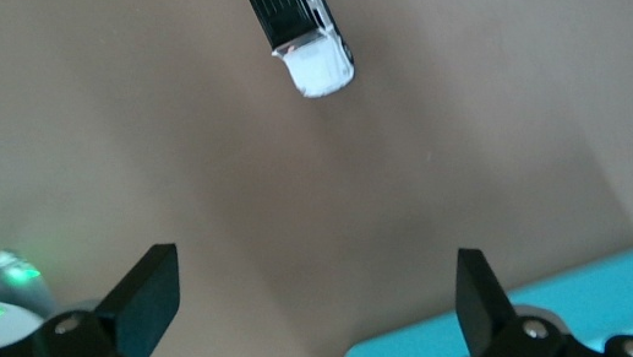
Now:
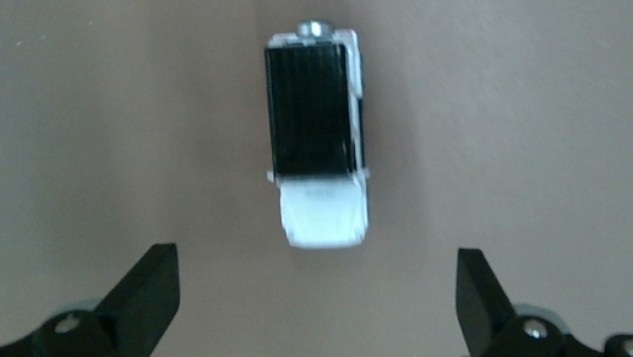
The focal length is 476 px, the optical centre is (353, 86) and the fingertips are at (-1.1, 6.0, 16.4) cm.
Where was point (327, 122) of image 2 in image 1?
[289, 1]
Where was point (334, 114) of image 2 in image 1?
out of view
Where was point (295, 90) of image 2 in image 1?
out of view
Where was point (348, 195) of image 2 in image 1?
[327, 46]
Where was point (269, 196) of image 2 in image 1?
[284, 72]
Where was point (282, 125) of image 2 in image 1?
[263, 14]
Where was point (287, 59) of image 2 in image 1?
out of view
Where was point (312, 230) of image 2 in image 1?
[316, 81]
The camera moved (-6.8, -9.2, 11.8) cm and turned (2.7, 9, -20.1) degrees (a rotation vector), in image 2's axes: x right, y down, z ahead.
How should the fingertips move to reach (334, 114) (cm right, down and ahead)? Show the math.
Same point in image 1: out of view, so can't triangulate
Depth by eye ≈ 23.5 cm
Right of the camera = (x − centre x) × depth ÷ focal length = (334 − 353) × 23.5 ÷ 476 = -0.9 cm
Down from the camera = (y − centre y) × depth ÷ focal length = (114 − 86) × 23.5 ÷ 476 = 1.4 cm
Offset = (right, down, depth) − fingertips = (-0.9, 1.4, 23.5) − (-1.1, 6.0, 16.4) = (0.2, -4.6, 7.1) cm
Is that point where the fingertips would close? no
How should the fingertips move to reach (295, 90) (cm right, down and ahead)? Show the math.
Same point in image 1: out of view, so can't triangulate
Depth by eye ≈ 23.5 cm
Right of the camera = (x − centre x) × depth ÷ focal length = (295 − 353) × 23.5 ÷ 476 = -2.9 cm
Down from the camera = (y − centre y) × depth ÷ focal length = (90 − 86) × 23.5 ÷ 476 = 0.2 cm
Offset = (right, down, depth) − fingertips = (-2.9, 0.2, 23.5) − (-1.1, 6.0, 16.4) = (-1.8, -5.8, 7.1) cm
Is that point where the fingertips would close? no
